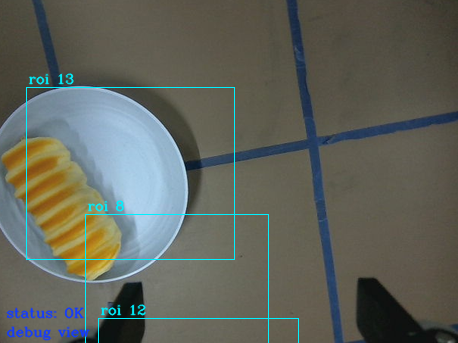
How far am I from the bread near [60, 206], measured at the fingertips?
9.4 inches
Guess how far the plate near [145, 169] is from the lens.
14.6 inches
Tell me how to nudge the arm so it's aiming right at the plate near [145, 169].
3.7 inches left and 1.0 inches up
